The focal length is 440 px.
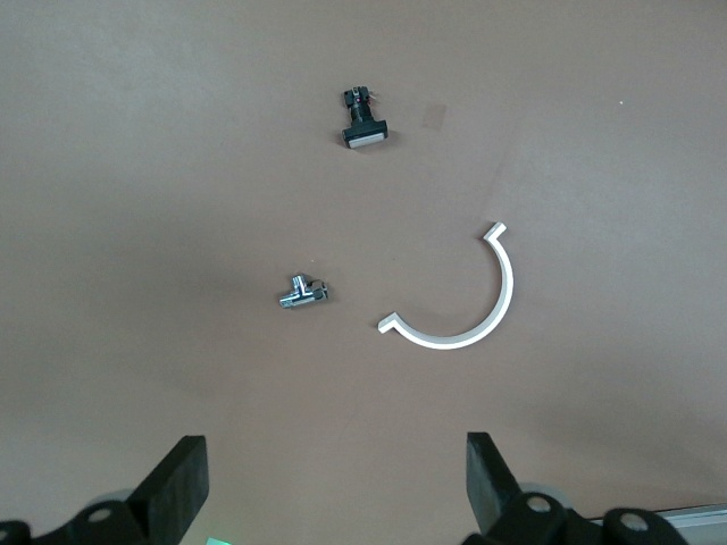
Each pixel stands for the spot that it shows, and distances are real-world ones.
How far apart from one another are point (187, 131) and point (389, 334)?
34.9 centimetres

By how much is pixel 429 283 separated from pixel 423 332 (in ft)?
0.21

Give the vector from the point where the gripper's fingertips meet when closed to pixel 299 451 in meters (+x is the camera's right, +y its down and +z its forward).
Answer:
(-0.082, 0.174, 0.432)

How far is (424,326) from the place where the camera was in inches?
22.00

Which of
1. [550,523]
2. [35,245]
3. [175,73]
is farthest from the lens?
[35,245]

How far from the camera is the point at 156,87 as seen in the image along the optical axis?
517mm

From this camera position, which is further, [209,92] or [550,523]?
[209,92]

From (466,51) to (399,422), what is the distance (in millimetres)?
464

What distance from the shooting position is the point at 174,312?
1.857 ft

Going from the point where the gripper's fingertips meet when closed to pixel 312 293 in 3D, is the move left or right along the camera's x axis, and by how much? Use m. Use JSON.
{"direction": "left", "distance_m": 0.056}

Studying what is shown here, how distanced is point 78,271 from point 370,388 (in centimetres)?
40.5

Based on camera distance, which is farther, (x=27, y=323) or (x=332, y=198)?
(x=27, y=323)

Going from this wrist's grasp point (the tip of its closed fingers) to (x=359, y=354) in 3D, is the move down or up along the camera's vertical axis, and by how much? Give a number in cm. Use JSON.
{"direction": "down", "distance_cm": 3.8}

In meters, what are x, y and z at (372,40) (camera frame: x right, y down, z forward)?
(0.006, -0.271, 0.500)

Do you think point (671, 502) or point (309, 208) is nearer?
point (309, 208)

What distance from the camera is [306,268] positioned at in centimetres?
55.0

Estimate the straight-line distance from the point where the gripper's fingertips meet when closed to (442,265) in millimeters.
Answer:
401

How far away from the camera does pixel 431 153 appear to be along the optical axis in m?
0.52

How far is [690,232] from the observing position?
1.729ft

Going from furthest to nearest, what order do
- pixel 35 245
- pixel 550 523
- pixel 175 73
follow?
1. pixel 35 245
2. pixel 175 73
3. pixel 550 523

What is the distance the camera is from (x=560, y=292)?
1.789ft

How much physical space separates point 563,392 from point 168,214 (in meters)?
0.55

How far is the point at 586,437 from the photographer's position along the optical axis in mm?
578

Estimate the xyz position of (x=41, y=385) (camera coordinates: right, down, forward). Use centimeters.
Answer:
(-44.0, 14.6, 59.0)

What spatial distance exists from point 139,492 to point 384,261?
17.48 inches

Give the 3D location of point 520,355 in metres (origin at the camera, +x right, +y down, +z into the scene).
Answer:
(0.196, 0.100, 0.561)

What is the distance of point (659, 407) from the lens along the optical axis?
1.859ft
